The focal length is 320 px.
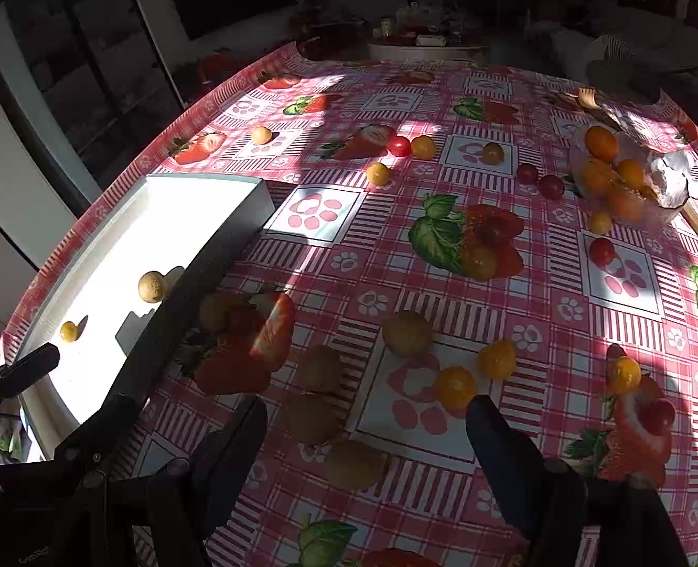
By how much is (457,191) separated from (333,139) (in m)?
0.165

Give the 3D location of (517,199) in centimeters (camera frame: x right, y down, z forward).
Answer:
(13.7, -7.3, 23.5)

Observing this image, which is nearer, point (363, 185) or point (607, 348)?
point (607, 348)

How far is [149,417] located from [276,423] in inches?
3.94

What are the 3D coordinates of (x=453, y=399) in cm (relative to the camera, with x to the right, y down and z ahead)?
(4.9, 5.4, 13.9)

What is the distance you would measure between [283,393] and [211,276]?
10.8 cm

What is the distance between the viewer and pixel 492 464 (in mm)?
78

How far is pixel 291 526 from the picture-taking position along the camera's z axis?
0.127 m

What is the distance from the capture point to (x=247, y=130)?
0.418m

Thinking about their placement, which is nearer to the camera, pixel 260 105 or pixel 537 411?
pixel 537 411

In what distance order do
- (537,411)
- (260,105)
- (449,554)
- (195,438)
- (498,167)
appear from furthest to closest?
1. (260,105)
2. (498,167)
3. (195,438)
4. (537,411)
5. (449,554)

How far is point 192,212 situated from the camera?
0.989ft

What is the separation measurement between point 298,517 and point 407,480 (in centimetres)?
5.9

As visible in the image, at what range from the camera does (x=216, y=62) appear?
1.704m

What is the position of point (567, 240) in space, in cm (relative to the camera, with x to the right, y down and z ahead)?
(16.2, -3.7, 20.1)

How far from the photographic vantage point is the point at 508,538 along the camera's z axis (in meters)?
0.103

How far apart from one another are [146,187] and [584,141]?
477mm

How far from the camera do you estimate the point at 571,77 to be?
4.209 feet

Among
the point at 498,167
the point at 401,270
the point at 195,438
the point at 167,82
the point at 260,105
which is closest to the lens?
the point at 195,438

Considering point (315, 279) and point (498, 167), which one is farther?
point (498, 167)

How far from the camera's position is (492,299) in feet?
0.606

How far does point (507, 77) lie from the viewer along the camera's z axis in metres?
0.426

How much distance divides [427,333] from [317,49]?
341.2 cm
